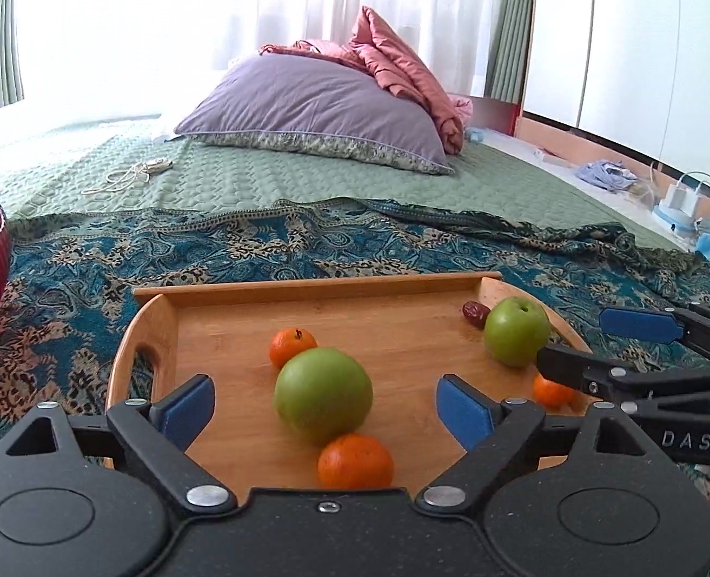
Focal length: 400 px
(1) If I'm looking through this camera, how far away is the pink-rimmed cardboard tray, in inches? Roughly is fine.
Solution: The camera can't see the pink-rimmed cardboard tray from here.
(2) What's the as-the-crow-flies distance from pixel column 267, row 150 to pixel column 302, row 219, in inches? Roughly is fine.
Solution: 19 in
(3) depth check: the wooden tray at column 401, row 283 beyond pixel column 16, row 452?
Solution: Yep
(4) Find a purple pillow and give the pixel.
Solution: column 319, row 103
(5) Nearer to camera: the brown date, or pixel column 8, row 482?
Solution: Pixel column 8, row 482
